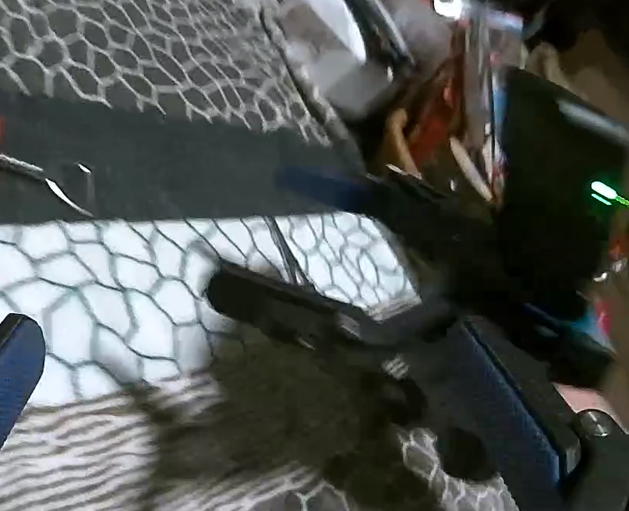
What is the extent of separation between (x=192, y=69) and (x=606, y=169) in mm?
367

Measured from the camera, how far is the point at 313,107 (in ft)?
1.747

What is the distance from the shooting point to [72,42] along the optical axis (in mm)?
300

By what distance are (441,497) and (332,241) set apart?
24.8cm

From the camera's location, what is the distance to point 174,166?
32.3cm

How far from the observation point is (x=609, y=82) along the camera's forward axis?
5.210 feet

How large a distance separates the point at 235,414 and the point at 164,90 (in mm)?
255

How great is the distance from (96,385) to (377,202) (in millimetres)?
167

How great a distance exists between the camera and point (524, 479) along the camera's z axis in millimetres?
80

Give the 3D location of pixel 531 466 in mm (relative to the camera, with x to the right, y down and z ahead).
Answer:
(42, 41, 78)

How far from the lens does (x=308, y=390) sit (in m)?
0.314

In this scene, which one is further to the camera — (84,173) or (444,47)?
(444,47)

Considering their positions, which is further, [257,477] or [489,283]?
[257,477]

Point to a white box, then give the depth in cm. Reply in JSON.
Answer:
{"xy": [341, 39], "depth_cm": 51.1}

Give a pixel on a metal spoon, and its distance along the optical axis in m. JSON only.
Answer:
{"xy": [65, 187], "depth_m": 0.244}

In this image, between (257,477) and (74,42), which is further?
(74,42)

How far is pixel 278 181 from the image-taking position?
414mm

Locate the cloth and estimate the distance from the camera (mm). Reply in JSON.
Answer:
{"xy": [92, 8], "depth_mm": 336}

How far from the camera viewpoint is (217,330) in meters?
0.282

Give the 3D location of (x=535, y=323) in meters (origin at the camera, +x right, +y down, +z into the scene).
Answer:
(0.083, 0.028, 0.166)
